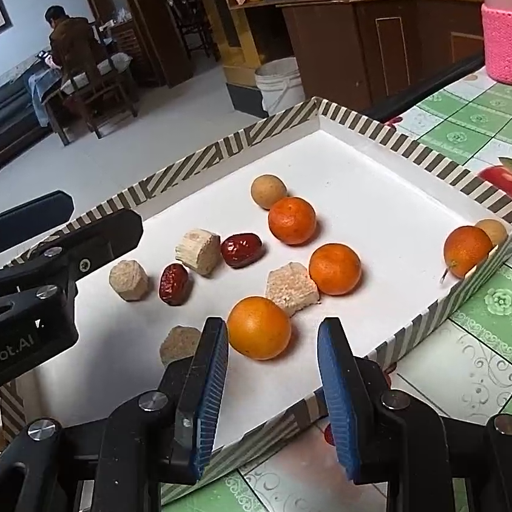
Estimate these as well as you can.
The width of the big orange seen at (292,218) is 3 cm.
